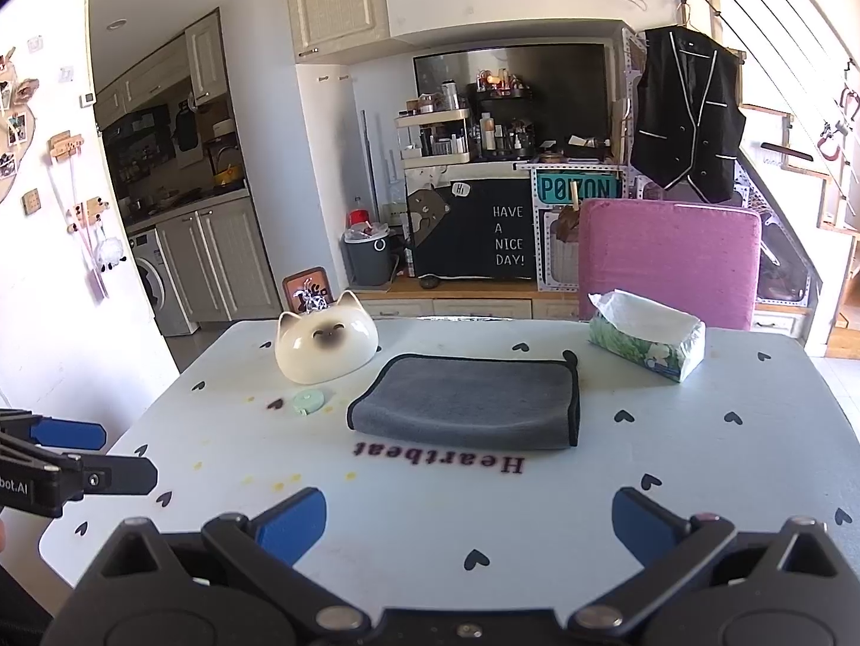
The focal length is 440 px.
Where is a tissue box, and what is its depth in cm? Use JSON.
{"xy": [652, 335], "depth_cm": 59.1}
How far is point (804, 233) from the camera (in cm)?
149.8
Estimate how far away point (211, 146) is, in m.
1.936
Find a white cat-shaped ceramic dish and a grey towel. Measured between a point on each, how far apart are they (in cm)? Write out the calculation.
White cat-shaped ceramic dish: pixel (319, 346), depth: about 65.9 cm
Grey towel: pixel (428, 399), depth: about 60.8 cm
Gap in the image plane: about 19.4 cm
Depth gap = 65.9 - 60.8 = 5.1 cm
Straight-line distance = sqrt(gap in the image plane^2 + depth gap^2) = sqrt(19.4^2 + 5.1^2) = 20.1 cm
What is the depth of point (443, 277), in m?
2.146
